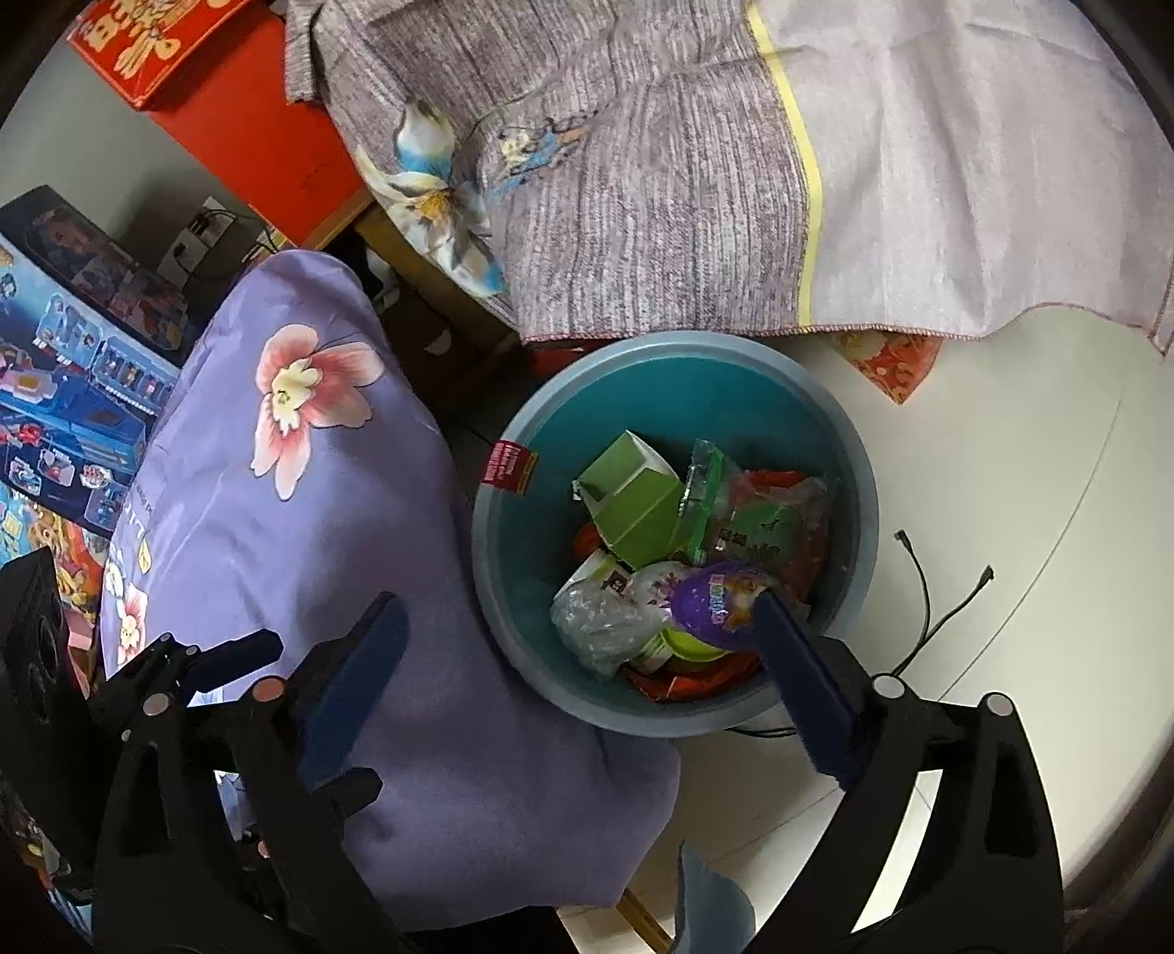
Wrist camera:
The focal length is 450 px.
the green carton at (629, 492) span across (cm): 6.1
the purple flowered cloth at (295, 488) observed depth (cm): 26.1
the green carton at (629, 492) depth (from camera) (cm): 28.3
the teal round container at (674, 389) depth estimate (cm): 29.7
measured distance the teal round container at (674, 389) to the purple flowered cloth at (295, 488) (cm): 26.7
